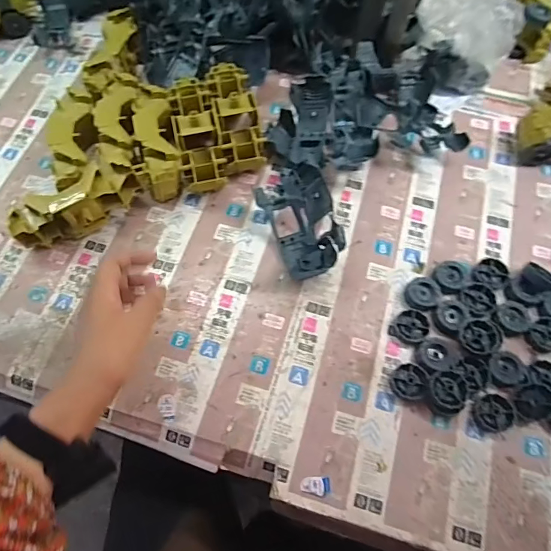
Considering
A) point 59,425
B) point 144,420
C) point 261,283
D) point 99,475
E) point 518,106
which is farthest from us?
point 518,106

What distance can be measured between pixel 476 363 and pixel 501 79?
0.454 m

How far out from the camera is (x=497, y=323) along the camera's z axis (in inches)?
19.48

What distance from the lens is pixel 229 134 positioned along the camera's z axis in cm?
55.7

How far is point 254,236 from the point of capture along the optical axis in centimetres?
53.4

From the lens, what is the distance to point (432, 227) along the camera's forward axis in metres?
0.562

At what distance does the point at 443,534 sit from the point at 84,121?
0.643 metres

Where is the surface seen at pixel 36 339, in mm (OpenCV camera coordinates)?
(-281, 76, 452)

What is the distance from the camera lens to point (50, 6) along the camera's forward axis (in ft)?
2.387

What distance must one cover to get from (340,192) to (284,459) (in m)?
0.348

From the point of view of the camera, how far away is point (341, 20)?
66.4 centimetres

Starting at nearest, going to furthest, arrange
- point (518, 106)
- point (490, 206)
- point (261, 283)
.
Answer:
1. point (261, 283)
2. point (490, 206)
3. point (518, 106)

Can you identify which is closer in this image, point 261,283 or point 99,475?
point 99,475

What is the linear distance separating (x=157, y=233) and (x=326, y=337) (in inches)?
9.85

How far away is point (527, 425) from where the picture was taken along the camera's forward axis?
17.71 inches

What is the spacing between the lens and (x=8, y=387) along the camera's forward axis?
43.0 centimetres

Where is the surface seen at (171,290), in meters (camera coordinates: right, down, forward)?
(-0.127, 0.020, 0.493)

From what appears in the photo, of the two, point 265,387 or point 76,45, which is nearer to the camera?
point 265,387

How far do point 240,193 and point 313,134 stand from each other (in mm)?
128

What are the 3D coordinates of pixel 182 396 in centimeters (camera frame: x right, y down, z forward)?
(-10.2, 13.3, 42.9)

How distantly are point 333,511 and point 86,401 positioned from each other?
261mm

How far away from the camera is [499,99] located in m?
0.677

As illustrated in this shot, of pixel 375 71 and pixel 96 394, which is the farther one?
pixel 375 71
